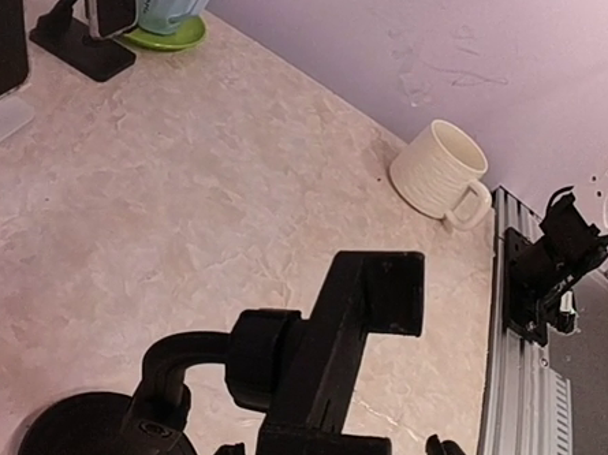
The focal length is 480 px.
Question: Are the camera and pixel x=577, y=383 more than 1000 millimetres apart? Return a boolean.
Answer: False

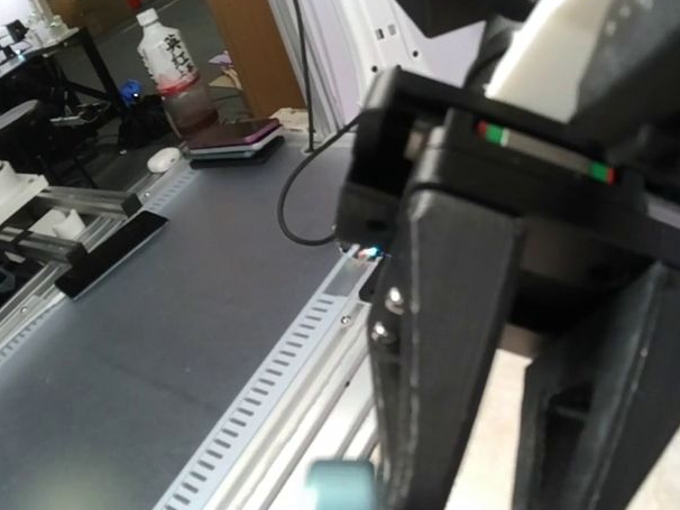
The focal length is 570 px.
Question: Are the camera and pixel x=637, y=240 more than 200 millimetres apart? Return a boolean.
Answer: False

